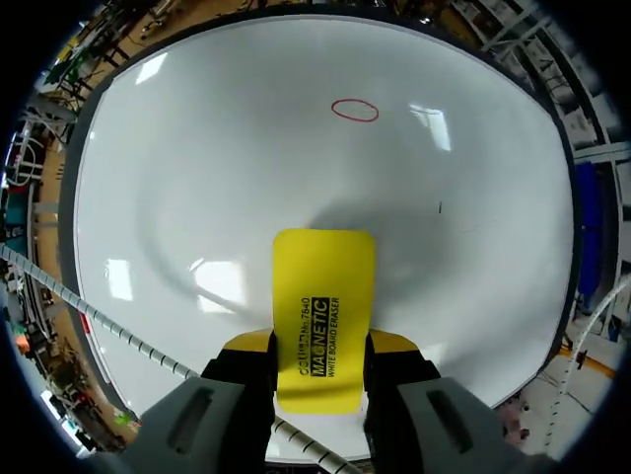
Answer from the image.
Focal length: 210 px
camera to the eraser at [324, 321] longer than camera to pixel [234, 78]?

No.

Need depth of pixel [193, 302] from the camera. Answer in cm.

~14.6 cm.

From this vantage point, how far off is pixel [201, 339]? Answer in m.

~0.149 m.

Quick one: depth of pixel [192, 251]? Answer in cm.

~14.4 cm.

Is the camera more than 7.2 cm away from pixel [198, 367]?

Yes.

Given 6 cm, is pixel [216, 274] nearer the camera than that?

No.

